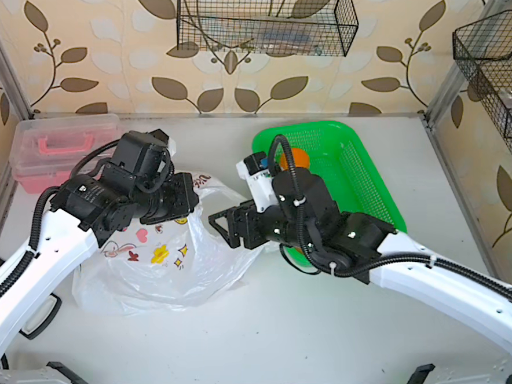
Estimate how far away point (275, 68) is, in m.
1.144
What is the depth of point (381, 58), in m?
1.125
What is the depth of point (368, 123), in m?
1.226
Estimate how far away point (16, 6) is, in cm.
101.2
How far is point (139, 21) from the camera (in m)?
1.028
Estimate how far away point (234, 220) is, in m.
0.671
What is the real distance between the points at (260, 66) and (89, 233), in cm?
79.2
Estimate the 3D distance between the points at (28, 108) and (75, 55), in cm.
24.9
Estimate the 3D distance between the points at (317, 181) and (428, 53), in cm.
75.3
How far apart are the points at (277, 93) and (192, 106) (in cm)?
24.7
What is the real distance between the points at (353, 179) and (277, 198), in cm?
54.2
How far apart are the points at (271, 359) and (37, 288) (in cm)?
53.4
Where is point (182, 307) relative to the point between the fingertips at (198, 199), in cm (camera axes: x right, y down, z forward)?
-3.0, 20.0, 2.7
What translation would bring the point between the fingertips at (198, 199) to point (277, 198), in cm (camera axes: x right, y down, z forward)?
10.9, -1.7, -17.7
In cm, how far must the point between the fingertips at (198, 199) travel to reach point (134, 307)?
23.6
